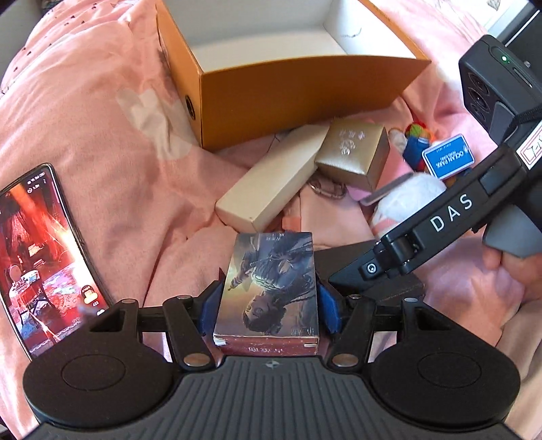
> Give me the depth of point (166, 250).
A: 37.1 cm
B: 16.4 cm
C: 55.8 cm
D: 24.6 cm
B: 16.4 cm
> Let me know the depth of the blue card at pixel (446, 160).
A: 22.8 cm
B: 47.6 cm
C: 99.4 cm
A: 22.8 cm
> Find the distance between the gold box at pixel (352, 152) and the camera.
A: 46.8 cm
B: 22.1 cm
B: 22.1 cm
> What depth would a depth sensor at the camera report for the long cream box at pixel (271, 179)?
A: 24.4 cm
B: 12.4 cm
A: 24.4 cm
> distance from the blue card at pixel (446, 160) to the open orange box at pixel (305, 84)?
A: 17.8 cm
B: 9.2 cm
A: 17.8 cm
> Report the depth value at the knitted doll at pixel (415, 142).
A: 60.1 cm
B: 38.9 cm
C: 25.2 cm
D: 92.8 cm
C: 25.2 cm
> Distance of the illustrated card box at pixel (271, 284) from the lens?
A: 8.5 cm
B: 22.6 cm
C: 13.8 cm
C: 13.8 cm
